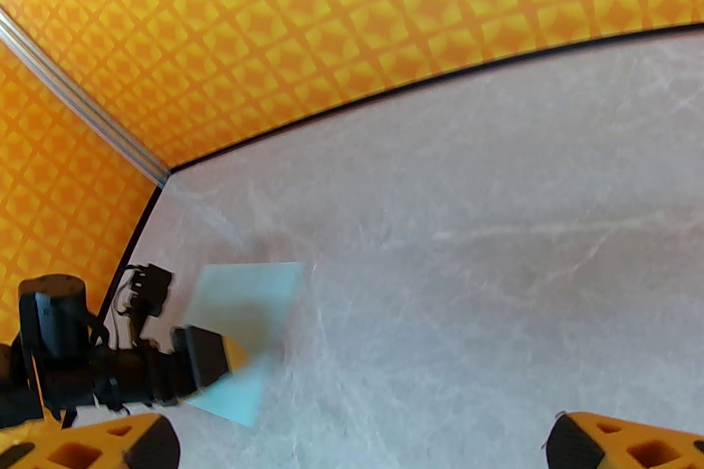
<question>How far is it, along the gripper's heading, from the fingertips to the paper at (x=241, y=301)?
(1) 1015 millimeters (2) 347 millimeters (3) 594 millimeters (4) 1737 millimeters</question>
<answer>(2) 347 millimeters</answer>
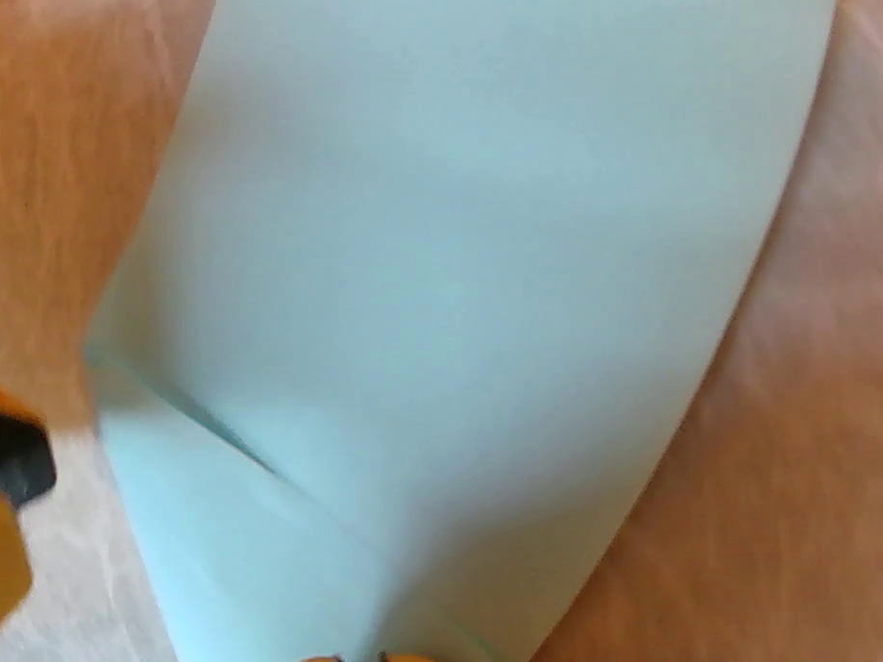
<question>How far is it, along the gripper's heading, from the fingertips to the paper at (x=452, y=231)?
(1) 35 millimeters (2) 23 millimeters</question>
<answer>(2) 23 millimeters</answer>
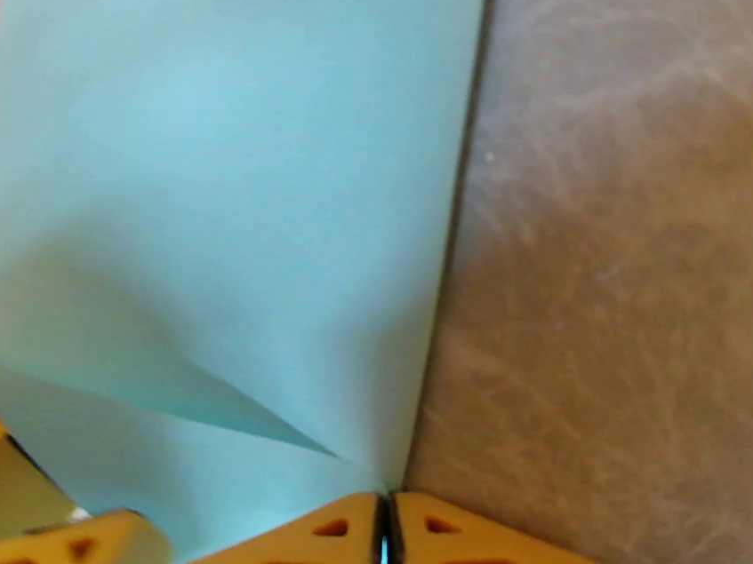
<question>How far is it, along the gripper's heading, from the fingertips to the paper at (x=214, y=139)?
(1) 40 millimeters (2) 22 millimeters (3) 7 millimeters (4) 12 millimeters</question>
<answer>(2) 22 millimeters</answer>
